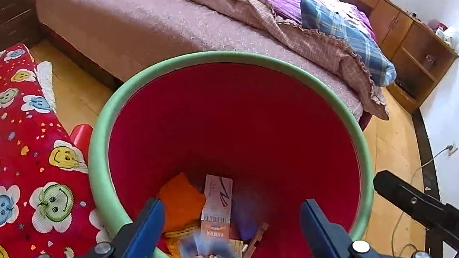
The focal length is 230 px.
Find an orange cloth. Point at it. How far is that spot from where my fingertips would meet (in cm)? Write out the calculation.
Where the fingertips would meet: pixel (234, 201), depth ≈ 13.1 cm
Orange cloth: pixel (182, 200), depth ≈ 34.3 cm
Forward = object depth - fingertip depth = 34.3 - 13.1 = 21.2 cm
Right of the fingertips ≈ -8.1 cm
Down from the fingertips ≈ 5.7 cm
Distance = √(forward² + right² + down²) = √(21.2² + (-8.1)² + 5.7²) = 23.4 cm
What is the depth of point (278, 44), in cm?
58.3
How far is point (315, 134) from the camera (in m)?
0.261
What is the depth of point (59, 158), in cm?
13.4
